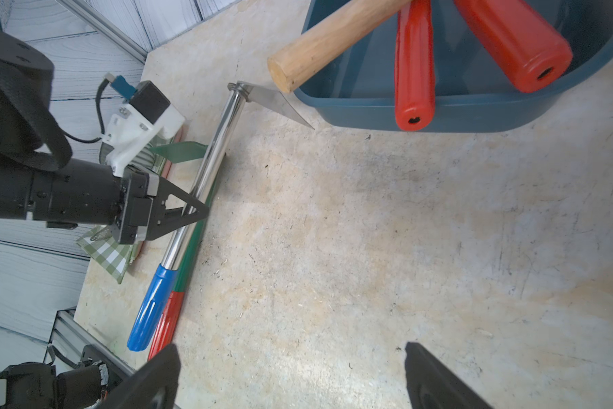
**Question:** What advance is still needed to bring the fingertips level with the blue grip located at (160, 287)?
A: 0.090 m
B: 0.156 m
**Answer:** B

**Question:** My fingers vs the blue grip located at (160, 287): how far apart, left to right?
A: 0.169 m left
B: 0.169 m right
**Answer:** A

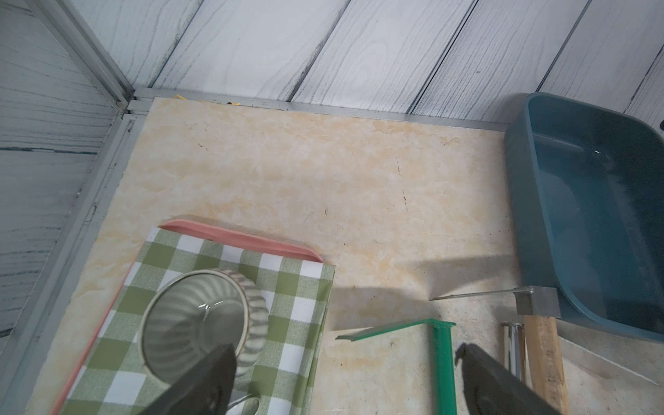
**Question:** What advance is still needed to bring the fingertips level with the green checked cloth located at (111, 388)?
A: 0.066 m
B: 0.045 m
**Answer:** A

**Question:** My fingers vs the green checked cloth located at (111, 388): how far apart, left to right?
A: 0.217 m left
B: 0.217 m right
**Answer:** A

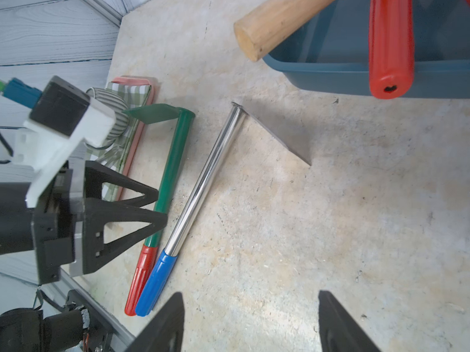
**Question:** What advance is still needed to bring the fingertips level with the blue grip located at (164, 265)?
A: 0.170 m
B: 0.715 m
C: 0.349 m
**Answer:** A

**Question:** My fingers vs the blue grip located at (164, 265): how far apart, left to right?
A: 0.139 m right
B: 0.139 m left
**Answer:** B

